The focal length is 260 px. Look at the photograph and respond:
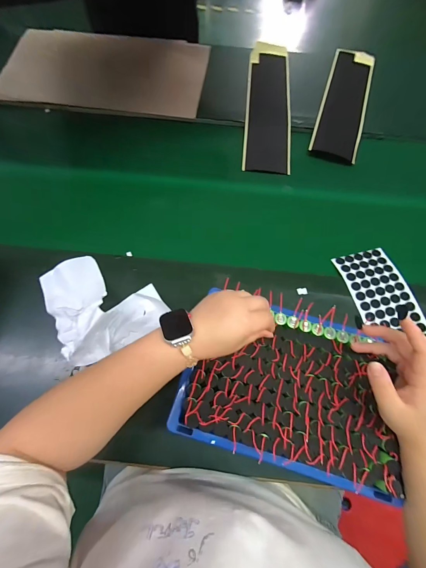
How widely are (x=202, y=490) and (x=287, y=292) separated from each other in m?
0.33

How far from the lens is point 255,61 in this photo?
30.49 inches

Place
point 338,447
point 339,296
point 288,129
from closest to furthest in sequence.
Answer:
1. point 338,447
2. point 339,296
3. point 288,129

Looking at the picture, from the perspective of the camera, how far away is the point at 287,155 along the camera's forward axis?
2.084 feet

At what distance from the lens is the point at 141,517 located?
0.25 metres

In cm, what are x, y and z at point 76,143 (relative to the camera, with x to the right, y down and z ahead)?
(-41.6, -42.8, 80.7)

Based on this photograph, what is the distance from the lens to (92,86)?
74.0cm

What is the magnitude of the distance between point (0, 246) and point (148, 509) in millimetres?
507

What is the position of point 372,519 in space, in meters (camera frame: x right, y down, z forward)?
(0.364, 0.538, 0.603)

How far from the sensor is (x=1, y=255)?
492 mm

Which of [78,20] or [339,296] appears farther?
[78,20]

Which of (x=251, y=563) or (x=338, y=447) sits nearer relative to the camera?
(x=251, y=563)

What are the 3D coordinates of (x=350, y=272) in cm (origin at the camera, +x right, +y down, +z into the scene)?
(26.5, -2.2, 50.8)

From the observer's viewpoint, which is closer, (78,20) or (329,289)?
(329,289)

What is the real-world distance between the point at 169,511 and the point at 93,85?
95.8cm

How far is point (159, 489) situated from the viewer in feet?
1.03

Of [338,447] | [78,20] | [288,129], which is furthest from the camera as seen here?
[78,20]

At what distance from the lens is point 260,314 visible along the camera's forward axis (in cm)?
32.0

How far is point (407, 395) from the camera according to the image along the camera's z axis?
0.29m

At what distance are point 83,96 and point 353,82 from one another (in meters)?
0.76

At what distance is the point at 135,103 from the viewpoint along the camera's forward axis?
2.528 ft

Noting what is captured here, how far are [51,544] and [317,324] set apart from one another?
0.36 meters

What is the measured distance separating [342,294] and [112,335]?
0.42 meters
